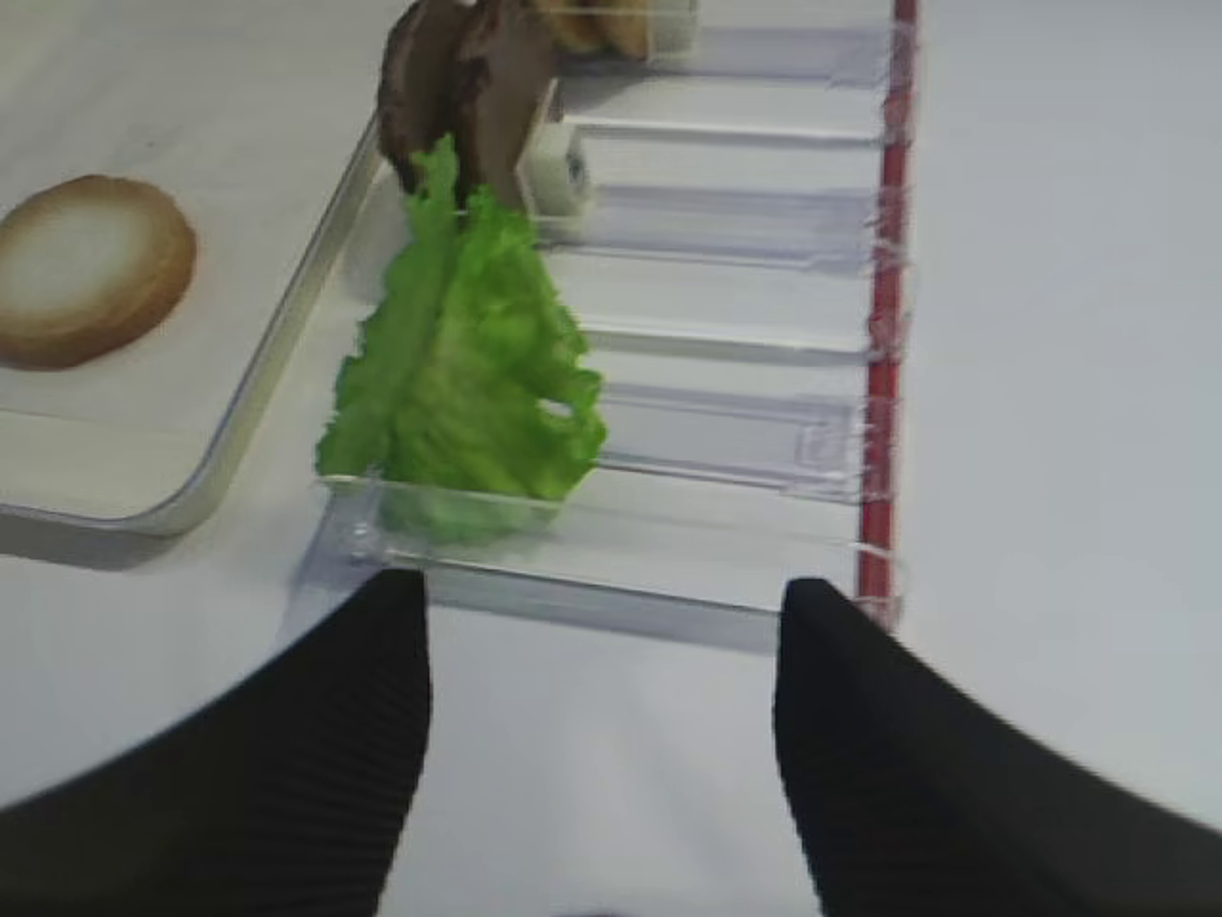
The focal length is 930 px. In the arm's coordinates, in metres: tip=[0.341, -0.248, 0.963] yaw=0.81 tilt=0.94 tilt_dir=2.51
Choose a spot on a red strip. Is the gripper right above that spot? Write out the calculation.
Red strip: at (875, 583)
Spot straight below the gripper: (708, 826)
Offset right in the picture ≈ 0.055 m
Offset up in the picture ≈ 0.069 m
Picture right, in the arm's axes = (cos(yaw), sin(yaw)) = (cos(0.81), sin(0.81)) = (0.689, 0.724)
Picture up, in the arm's axes = (-sin(yaw), cos(yaw)) = (-0.724, 0.689)
Move = offset right × picture right + offset up × picture up = 0.055 × (0.689, 0.724) + 0.069 × (-0.724, 0.689) = (-0.012, 0.087) m
Target = tip + move = (0.341, -0.248) + (-0.012, 0.087) = (0.329, -0.161) m
Distance to move = √((-0.012)² + 0.087²) = 0.088 m
Lined up (within 0.02 m)? 0.088 ≥ 0.02, so no
